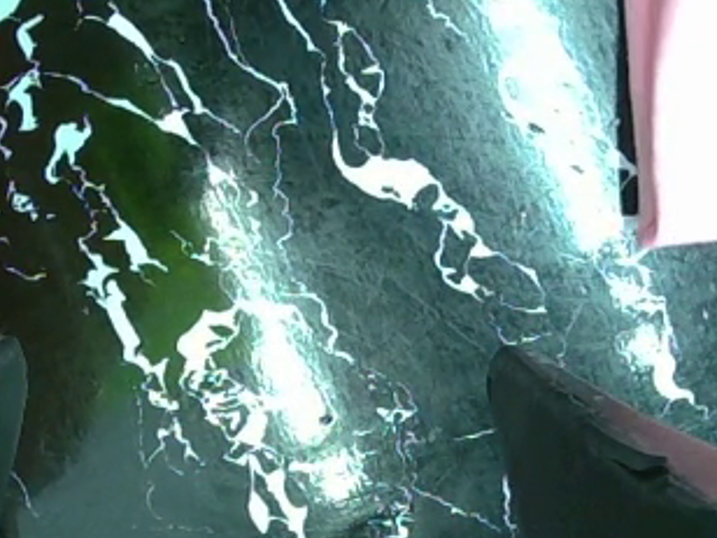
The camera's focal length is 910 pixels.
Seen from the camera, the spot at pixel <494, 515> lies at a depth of 13 inches.
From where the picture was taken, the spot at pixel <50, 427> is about 12 inches away.
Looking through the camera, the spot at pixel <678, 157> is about 11 inches away.
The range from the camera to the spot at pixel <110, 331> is 12 inches.
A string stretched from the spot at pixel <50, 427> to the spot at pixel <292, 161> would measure 5 inches.
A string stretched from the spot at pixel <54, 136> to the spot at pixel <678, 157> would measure 8 inches.
